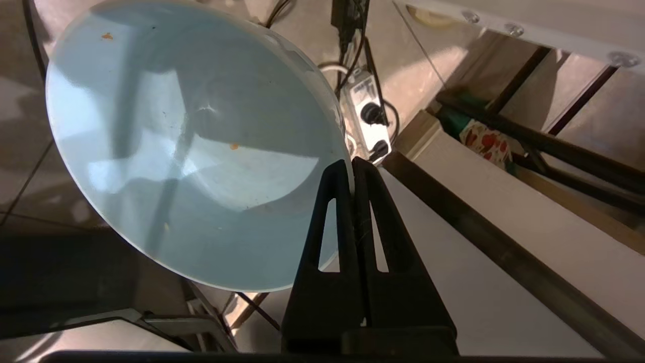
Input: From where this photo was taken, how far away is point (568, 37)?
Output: Somewhere near 218 millimeters.
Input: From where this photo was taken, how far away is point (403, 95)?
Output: Somewhere near 764 millimeters.
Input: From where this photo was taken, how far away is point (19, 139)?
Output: Somewhere near 405 millimeters.
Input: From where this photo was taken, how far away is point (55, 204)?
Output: Somewhere near 478 millimeters.
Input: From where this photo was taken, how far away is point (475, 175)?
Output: Somewhere near 702 millimeters.
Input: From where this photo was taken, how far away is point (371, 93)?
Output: Somewhere near 675 millimeters.
